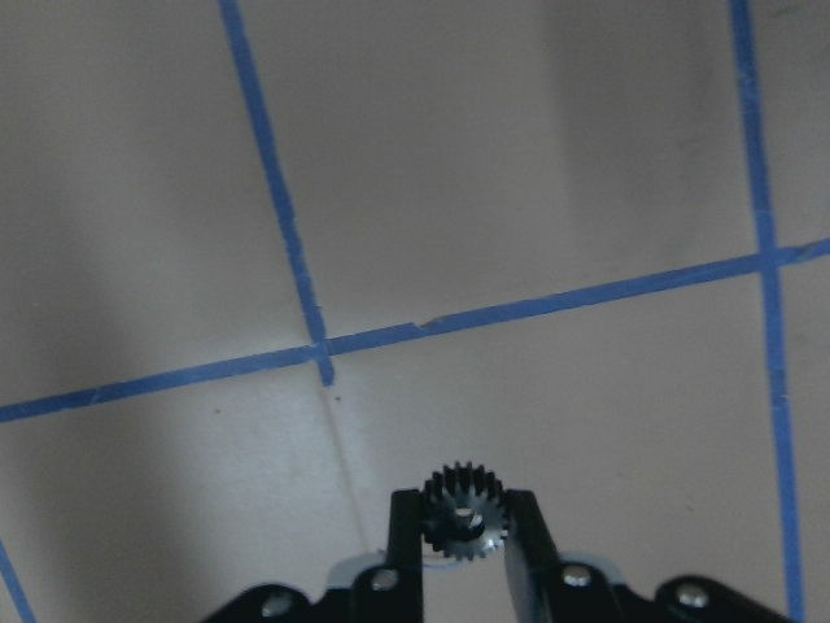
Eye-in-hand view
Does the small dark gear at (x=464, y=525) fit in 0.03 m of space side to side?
Yes.

